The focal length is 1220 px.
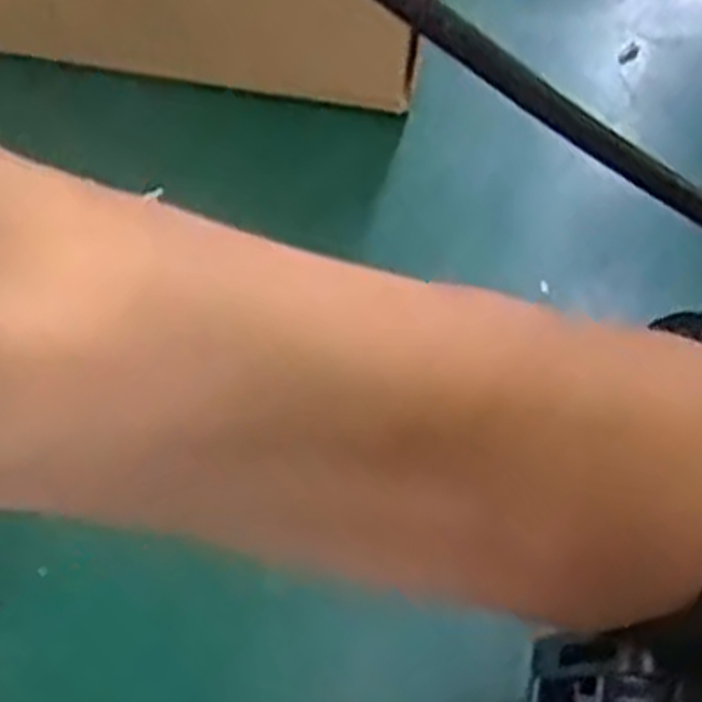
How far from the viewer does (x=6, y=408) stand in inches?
5.26

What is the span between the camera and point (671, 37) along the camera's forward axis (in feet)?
1.46

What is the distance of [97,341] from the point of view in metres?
0.14

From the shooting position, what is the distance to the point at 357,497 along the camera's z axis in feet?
0.55

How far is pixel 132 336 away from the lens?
140 millimetres

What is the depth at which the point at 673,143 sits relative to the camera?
0.42 meters

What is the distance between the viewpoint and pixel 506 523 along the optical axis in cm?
17.7

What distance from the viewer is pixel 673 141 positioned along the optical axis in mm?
423

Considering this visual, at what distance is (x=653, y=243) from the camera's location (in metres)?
0.41

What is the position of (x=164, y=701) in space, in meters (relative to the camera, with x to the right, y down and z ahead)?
(-0.043, 0.080, 0.296)

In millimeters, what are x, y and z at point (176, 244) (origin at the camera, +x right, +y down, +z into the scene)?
(-21, -13, 146)
